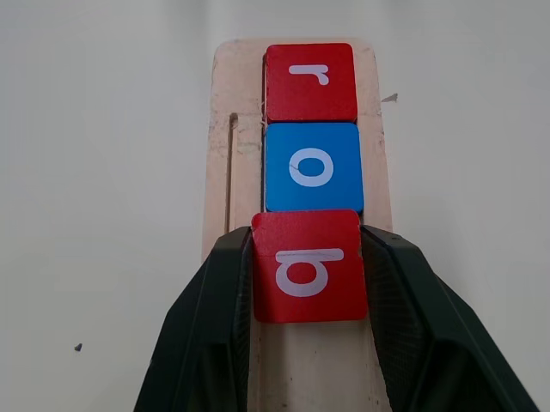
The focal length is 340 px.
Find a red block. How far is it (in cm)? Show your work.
Location: (308, 279)
Edges: (306, 211), (311, 321)
Apparent size = √((311 − 306)² + (321 − 211)²) = 110 px
Physical size ≈ 3.1 cm
Distance from the camera = focal length × physical size ÷ apparent size = 340 × 3.1 ÷ 110 = 9.6 cm
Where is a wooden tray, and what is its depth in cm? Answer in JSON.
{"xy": [308, 366], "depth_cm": 10.1}
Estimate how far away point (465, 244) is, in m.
0.115
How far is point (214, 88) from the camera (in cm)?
12.7
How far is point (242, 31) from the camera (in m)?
0.136
